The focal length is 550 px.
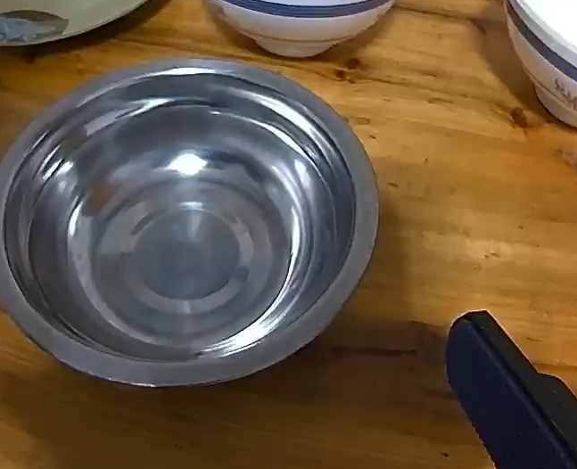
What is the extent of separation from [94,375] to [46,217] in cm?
6.9

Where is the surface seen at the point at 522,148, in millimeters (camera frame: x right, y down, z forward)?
(113, -38, 244)

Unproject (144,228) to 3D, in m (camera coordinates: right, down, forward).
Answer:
(-0.054, -0.002, 0.202)

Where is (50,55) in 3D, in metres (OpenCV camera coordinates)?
(-0.128, -0.095, 0.265)

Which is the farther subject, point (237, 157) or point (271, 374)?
point (237, 157)

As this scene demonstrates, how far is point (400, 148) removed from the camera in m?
0.240

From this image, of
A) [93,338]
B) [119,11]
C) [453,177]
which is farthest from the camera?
[119,11]

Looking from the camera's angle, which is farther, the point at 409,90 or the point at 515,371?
the point at 409,90

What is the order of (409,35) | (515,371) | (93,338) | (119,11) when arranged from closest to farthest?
(515,371), (93,338), (119,11), (409,35)

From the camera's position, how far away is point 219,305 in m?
0.192

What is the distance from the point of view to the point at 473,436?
172 millimetres

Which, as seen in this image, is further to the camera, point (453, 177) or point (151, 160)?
point (453, 177)

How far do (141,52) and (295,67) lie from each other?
0.269 feet

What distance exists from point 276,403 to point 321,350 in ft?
0.079

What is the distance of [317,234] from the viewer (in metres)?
0.192

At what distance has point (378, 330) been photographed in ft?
0.630

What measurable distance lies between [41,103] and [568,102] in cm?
25.1

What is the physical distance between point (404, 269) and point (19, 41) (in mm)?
212

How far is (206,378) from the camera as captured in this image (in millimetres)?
139

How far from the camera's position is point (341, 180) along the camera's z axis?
186 millimetres

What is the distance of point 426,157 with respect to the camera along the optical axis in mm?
238

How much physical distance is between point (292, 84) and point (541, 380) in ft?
0.489

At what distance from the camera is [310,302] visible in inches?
6.33
